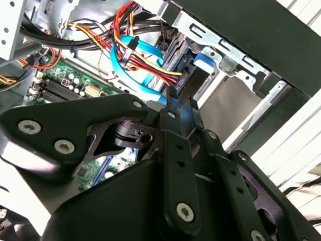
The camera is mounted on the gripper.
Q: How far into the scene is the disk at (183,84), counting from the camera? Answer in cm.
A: 18.8 centimetres, roughly.
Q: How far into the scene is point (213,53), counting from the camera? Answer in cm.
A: 17.0 centimetres, roughly.
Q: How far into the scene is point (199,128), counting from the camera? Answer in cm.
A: 13.0 centimetres, roughly.
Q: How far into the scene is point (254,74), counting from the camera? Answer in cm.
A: 17.5 centimetres, roughly.
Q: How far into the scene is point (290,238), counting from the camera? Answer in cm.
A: 8.1 centimetres, roughly.
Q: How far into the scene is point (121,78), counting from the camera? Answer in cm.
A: 17.6 centimetres, roughly.
